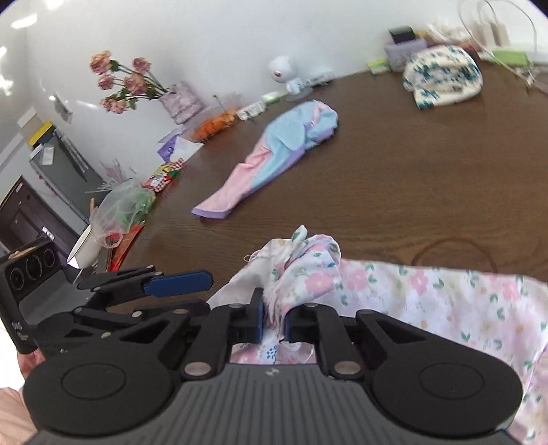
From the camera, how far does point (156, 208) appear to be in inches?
25.30

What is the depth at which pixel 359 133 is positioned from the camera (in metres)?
0.356

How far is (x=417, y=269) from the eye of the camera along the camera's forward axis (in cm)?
17.4

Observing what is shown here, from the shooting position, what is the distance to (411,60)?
348 mm

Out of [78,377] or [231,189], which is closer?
[78,377]

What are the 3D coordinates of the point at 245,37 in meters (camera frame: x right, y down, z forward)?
(-0.090, -0.607, 0.625)

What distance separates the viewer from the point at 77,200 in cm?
245.0

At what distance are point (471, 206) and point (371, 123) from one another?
9.13 inches

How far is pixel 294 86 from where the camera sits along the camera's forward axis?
0.621 meters

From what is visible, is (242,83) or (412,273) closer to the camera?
(412,273)

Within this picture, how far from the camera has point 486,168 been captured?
0.191 m

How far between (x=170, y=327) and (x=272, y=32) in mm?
794

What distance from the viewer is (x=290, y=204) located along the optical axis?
0.329m

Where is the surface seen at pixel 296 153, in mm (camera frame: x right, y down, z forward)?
(34, -124, 387)

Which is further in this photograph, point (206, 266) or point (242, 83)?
point (242, 83)

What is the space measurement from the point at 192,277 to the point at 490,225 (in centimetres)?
25.3

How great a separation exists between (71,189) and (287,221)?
3.286 m
